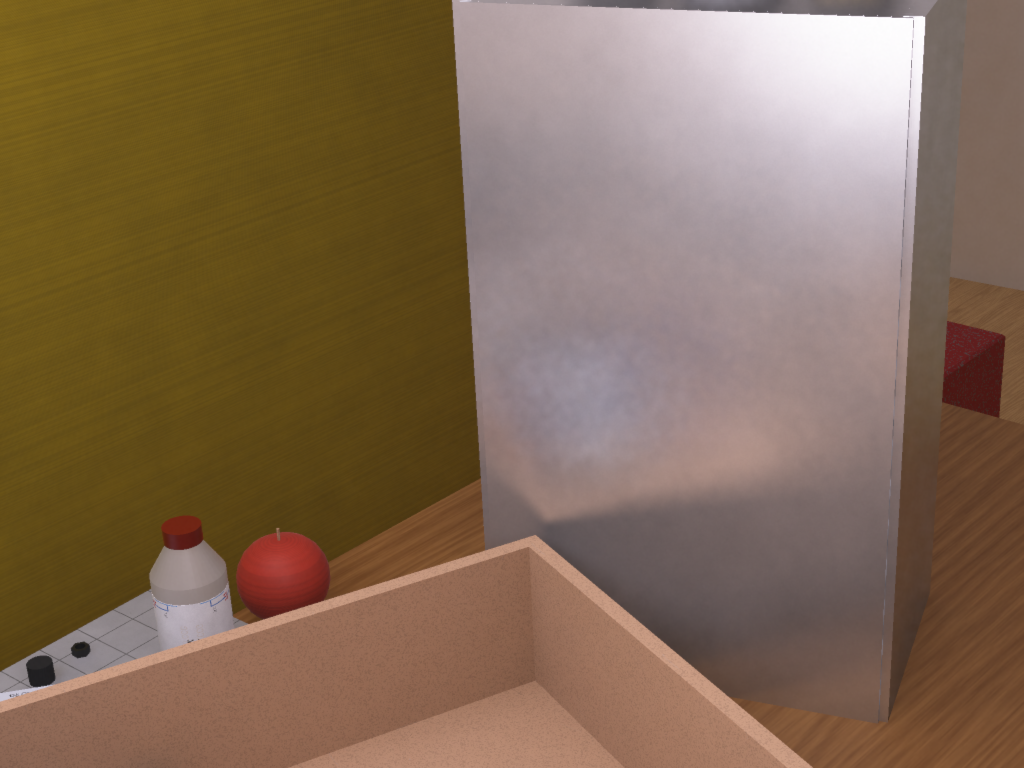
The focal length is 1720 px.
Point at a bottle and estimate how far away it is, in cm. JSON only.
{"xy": [189, 586], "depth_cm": 128.6}
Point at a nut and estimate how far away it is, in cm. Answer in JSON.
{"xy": [80, 649], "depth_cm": 137.1}
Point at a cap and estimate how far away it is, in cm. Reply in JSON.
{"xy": [40, 671], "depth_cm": 133.1}
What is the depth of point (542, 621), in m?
1.272
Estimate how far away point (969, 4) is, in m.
3.770
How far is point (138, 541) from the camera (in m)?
1.787
